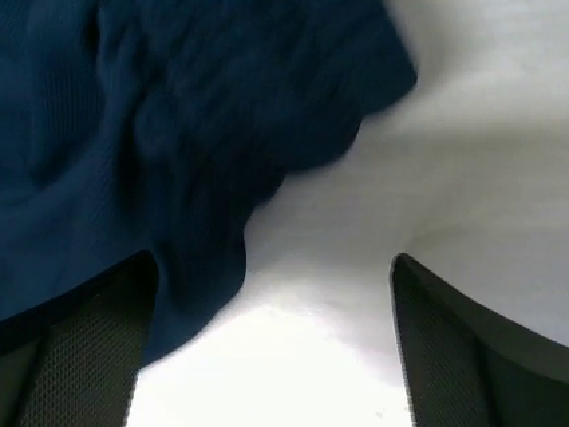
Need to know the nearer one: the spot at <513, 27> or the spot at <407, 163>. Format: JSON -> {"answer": "spot at <513, 27>"}
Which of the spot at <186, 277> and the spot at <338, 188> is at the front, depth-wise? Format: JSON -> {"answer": "spot at <338, 188>"}
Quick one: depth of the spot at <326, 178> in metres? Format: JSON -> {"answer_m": 0.147}
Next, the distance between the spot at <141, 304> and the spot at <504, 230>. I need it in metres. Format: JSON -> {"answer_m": 0.095}
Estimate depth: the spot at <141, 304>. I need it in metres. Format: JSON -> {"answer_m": 0.137}
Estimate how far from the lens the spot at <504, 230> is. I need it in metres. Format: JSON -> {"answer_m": 0.130}
